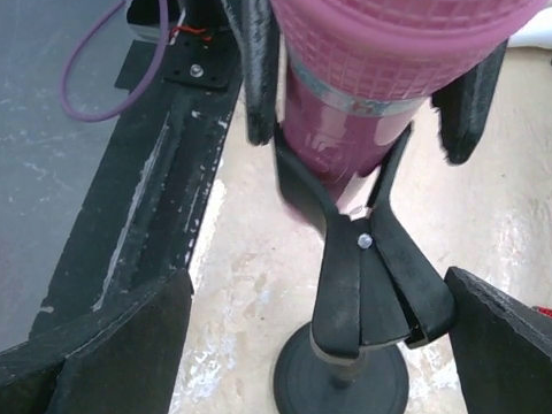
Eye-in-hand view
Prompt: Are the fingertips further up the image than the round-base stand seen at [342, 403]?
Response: yes

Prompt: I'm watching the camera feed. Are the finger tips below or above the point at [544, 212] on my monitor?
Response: below

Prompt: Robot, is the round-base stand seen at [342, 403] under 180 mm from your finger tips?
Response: no

